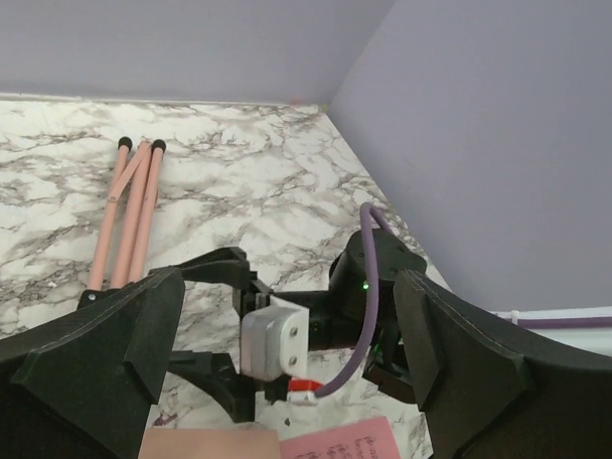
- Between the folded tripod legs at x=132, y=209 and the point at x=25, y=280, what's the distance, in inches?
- 5.5 inches
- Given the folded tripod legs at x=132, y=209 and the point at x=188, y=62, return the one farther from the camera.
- the point at x=188, y=62
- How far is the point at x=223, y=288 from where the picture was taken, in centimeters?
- 54.9 centimeters
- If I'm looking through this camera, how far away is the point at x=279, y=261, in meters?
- 0.626 meters
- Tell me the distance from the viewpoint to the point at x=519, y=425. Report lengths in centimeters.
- 6.7 centimeters
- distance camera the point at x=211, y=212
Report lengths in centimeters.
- 61.7 centimeters
